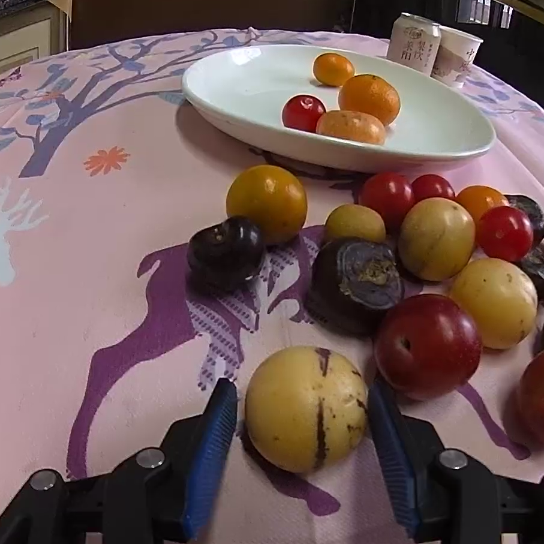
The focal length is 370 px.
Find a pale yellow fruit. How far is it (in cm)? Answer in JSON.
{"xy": [306, 409], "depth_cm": 10.0}
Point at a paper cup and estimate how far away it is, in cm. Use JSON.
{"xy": [456, 55], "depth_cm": 39.3}
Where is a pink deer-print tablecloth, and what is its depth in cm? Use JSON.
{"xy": [8, 204], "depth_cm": 17.6}
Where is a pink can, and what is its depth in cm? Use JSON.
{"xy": [414, 37], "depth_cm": 36.5}
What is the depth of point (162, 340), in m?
0.138
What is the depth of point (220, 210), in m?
0.190
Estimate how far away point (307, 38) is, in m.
0.476
